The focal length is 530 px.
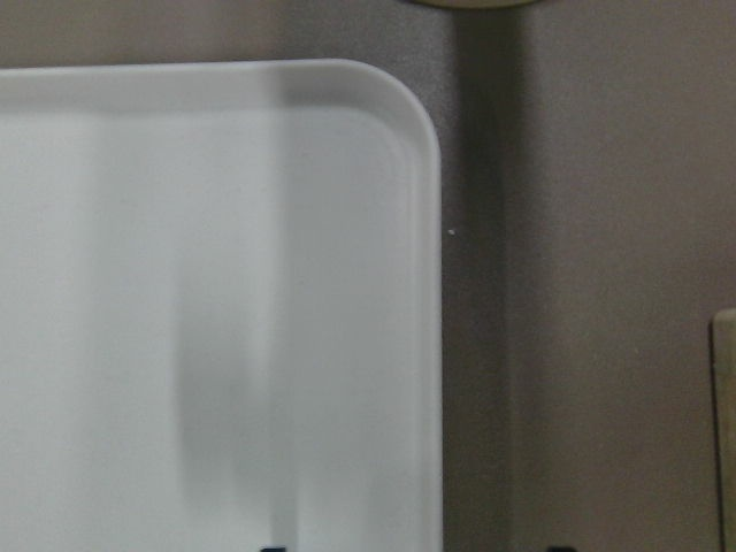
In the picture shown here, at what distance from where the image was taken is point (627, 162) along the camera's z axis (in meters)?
0.172

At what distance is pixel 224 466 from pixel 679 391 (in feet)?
0.465

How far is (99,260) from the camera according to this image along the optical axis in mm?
183

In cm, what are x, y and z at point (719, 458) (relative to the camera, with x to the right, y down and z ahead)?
(10.3, 5.4, 15.6)

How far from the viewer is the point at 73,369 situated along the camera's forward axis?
0.178 m

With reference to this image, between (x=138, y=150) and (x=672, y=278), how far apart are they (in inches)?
7.21

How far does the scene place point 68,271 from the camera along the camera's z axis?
183 mm

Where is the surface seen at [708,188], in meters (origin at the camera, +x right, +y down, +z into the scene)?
(0.108, -0.027, 0.169)

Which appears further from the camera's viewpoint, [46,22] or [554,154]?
[46,22]

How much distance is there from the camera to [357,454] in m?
0.166

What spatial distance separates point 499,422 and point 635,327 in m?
0.051

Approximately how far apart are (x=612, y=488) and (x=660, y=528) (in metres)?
0.017

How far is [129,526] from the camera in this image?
16.8 centimetres

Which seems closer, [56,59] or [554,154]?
[554,154]

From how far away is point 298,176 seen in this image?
181mm

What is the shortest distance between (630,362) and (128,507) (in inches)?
6.45

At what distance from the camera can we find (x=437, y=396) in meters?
0.166

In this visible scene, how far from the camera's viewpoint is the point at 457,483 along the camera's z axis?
162mm

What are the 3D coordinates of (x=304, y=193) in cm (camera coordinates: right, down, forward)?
(-2.2, -2.7, 18.0)

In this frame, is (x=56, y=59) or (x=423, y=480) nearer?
(x=423, y=480)

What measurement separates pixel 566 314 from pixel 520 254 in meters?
0.023
